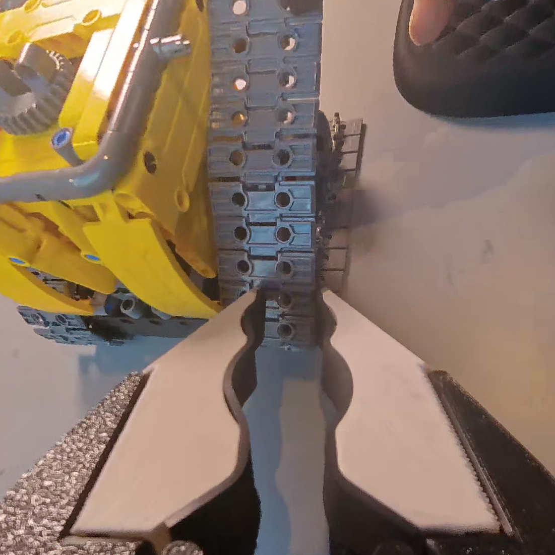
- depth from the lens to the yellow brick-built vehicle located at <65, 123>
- 12.5 centimeters from the camera.
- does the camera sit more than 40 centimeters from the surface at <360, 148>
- no
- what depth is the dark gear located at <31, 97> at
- It's about 13.0 centimeters away.
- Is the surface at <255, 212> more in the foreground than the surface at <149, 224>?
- no
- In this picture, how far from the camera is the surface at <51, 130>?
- Looks like 13.3 centimeters.
